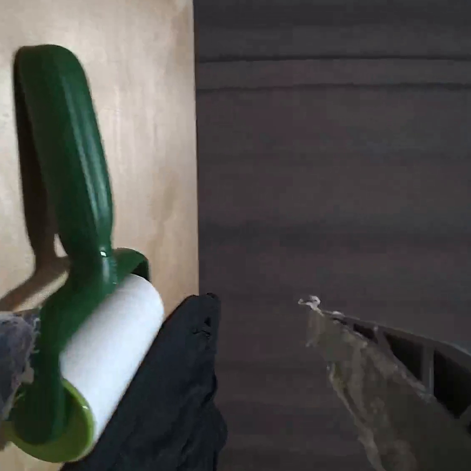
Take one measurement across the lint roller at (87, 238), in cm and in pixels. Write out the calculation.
Real size ~ 14.4 cm
Endpoints: (82, 456), (91, 98)
Size in the image = sqrt((91 - 82)**2 + (456 - 98)**2) = 358 px
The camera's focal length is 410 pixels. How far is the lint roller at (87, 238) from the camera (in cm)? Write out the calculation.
Distance from the camera = focal length * real size / size in the image = 410 * 14.4 / 358 = 16.5 cm
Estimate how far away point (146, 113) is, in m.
0.348
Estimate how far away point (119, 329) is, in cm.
17.8
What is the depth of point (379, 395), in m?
0.080
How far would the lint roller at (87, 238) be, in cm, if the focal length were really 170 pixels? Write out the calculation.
Distance from the camera = focal length * real size / size in the image = 170 * 14.4 / 358 = 6.8 cm
